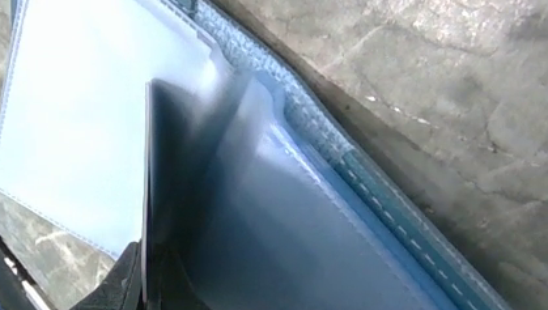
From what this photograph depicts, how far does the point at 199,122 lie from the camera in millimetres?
132

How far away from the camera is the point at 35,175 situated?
0.567 ft

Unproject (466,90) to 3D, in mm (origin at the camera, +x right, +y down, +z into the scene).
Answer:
(28, -9, 92)

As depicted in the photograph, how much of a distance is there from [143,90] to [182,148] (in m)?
0.017

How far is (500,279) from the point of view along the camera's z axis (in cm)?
10.1

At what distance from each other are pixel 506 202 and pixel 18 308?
27.1cm

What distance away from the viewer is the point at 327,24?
103mm

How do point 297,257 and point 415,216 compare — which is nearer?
point 415,216

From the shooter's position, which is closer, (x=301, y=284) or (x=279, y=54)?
(x=279, y=54)

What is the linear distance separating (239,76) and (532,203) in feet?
0.191

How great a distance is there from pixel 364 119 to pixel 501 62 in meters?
0.025

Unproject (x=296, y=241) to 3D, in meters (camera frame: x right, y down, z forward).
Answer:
(0.004, 0.019, 0.127)

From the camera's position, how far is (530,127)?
0.291ft

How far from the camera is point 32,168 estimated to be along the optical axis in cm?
17.2

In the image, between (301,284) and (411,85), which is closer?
(411,85)

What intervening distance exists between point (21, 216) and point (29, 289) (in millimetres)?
51

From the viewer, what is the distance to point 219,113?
0.128m

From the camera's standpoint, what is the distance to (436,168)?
100 millimetres

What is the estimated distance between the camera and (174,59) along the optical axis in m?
0.127

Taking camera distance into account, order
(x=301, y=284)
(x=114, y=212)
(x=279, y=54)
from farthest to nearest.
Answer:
(x=114, y=212) → (x=301, y=284) → (x=279, y=54)

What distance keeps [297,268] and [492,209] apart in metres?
0.048

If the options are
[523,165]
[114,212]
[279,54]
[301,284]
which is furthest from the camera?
[114,212]

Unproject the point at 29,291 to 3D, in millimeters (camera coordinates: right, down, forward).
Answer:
(-122, 68, 265)
